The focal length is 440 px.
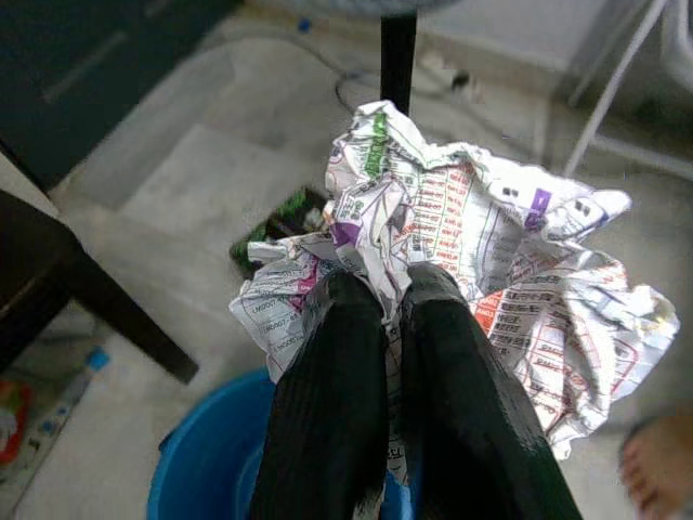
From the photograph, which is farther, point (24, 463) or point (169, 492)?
point (24, 463)

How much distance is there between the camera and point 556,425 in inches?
3.64

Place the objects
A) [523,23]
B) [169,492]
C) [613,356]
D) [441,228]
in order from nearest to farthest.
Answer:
[613,356]
[441,228]
[169,492]
[523,23]

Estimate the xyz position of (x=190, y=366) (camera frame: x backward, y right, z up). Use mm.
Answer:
(-719, -257, -182)

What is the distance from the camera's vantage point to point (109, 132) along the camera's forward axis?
0.964m

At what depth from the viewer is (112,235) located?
2.854 feet

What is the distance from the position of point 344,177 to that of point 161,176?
36.58 inches

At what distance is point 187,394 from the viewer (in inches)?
28.86

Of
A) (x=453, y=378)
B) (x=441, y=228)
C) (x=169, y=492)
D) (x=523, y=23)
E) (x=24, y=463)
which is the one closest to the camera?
(x=453, y=378)

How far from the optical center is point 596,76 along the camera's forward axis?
963mm

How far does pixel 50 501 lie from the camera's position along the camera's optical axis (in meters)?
0.664

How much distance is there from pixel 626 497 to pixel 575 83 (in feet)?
2.772

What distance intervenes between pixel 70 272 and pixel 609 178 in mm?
986

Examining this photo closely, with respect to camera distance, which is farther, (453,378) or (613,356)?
(613,356)

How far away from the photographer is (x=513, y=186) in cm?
11.1

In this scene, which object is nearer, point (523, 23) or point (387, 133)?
point (387, 133)

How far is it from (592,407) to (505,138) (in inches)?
38.26

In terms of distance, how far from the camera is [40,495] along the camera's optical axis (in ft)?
2.192

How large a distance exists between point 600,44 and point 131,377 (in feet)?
3.753

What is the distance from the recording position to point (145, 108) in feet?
3.323

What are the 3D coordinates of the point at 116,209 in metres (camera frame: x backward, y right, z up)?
(-0.893, -0.471, 0.095)

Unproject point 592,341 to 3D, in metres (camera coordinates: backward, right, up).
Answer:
(-0.088, 0.050, -0.017)

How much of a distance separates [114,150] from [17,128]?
7.18 inches
